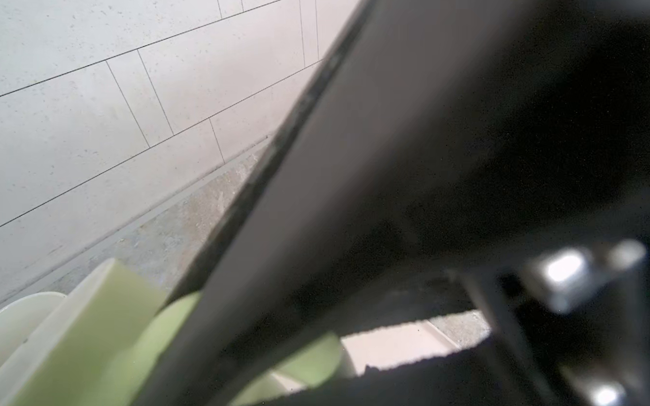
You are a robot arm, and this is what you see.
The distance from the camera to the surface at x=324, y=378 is 6.1cm.
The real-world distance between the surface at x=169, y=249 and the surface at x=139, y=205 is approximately 10.8cm.
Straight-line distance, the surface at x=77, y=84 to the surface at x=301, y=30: 34.9cm.
